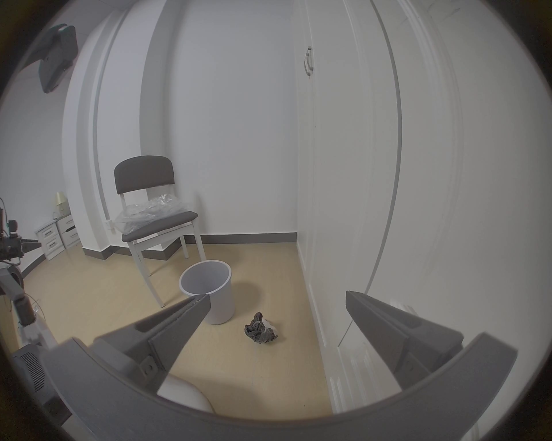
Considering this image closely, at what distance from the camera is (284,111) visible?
36.33 inches

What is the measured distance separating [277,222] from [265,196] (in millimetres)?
243

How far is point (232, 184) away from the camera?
1.117 metres

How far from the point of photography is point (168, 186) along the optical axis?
87.9cm

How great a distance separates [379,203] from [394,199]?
3.1cm

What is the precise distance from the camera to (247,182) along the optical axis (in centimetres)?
111.4

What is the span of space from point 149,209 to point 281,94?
44.64 inches

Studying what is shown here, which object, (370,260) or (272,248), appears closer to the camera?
(370,260)

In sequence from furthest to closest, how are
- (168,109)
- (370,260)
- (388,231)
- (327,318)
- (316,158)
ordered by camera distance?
(168,109), (316,158), (327,318), (370,260), (388,231)

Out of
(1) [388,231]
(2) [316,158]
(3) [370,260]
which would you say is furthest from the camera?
(2) [316,158]

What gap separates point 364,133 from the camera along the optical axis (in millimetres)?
190

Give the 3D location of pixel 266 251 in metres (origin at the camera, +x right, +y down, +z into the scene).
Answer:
(-0.076, 0.247, 1.174)

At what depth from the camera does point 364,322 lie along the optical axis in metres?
0.067

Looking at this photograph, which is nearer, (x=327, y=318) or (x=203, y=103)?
(x=327, y=318)

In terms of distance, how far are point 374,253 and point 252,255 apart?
101.1cm

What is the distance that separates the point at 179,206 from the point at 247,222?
59.5 centimetres

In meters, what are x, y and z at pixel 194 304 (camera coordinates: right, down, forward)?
(-0.046, 0.048, 0.071)

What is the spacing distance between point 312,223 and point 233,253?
0.786 m

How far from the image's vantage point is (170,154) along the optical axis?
1004 mm

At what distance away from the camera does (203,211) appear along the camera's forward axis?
3.905 ft

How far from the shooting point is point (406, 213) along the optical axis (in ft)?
0.426

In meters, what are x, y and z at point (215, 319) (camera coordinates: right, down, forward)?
(-0.265, 0.430, 0.546)

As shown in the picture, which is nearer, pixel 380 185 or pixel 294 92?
pixel 380 185
